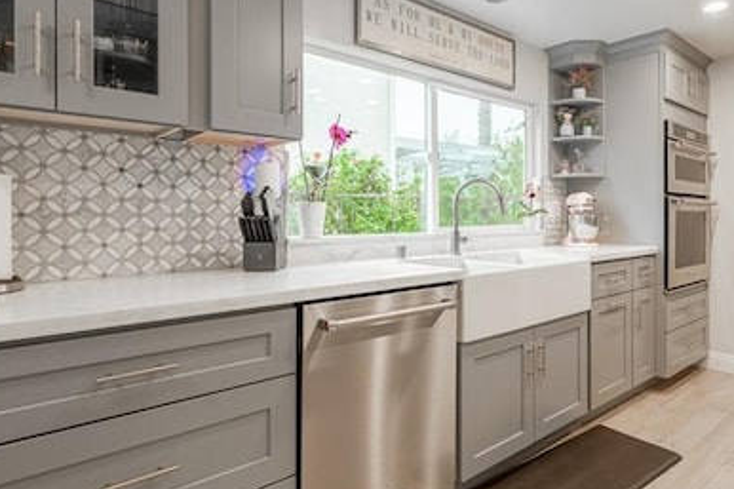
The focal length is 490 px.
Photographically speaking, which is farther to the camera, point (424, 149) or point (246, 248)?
point (424, 149)

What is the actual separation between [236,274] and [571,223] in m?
2.27

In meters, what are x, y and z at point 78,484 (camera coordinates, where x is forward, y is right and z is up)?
(1.26, -0.61, -0.52)

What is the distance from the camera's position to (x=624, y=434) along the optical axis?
2.42m

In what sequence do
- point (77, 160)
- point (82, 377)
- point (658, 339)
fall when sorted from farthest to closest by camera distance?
point (658, 339) > point (77, 160) > point (82, 377)

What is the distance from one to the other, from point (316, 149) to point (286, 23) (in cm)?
66

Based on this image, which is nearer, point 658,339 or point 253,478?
point 253,478

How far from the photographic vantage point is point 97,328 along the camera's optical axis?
1.24m

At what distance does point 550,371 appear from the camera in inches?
89.0

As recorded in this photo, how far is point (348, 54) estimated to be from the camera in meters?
2.38

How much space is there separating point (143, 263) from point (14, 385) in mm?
782

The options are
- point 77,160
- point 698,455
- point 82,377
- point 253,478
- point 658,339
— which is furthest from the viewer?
point 658,339

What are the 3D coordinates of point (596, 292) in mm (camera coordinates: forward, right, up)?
(2488, 1262, -262)

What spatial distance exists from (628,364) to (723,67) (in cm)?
236

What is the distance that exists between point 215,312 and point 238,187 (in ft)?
2.90

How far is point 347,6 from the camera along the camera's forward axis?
2315mm

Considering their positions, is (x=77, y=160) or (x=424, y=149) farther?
(x=424, y=149)

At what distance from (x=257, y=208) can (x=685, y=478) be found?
2.18 m

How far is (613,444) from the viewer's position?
2.33 metres

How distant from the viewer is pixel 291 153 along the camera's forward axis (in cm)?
228

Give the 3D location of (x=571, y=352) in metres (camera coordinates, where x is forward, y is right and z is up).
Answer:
(2.36, 1.05, -0.55)

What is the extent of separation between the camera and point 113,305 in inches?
51.1

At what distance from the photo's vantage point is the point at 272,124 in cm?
181
